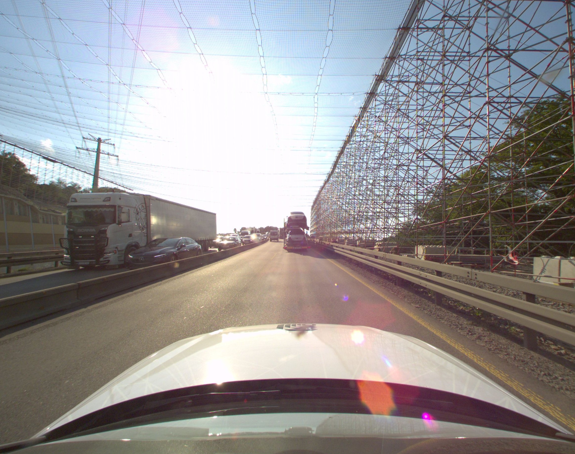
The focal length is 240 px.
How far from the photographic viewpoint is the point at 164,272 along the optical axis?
8936mm

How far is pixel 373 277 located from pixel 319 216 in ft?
223

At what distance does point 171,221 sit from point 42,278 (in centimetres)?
792

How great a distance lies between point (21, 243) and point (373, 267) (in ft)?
234

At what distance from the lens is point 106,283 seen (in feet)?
21.0

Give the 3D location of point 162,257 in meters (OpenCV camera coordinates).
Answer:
(-5.49, 1.32, 10.72)

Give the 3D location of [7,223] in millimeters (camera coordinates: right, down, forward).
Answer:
(-55355, -603, 49057)

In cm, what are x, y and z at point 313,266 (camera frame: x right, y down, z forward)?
(126, 187, 1129)

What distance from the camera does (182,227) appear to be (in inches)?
741

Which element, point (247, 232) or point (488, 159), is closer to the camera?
point (488, 159)

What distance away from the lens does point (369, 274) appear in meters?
8.96

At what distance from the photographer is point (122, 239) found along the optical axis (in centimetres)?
1211

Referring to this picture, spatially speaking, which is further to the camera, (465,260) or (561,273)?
(465,260)

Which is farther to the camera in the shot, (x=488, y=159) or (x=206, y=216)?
(x=206, y=216)

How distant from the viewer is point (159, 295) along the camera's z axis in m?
6.31

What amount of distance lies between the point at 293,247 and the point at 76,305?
1705 centimetres

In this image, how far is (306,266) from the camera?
11.4m

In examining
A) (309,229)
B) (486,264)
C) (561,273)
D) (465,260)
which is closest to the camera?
(561,273)

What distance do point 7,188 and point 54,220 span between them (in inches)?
724

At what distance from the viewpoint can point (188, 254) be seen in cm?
1360

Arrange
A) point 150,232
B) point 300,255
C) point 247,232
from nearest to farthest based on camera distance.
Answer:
point 150,232
point 300,255
point 247,232

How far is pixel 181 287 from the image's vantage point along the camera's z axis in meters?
7.10

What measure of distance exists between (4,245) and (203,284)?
6565 cm
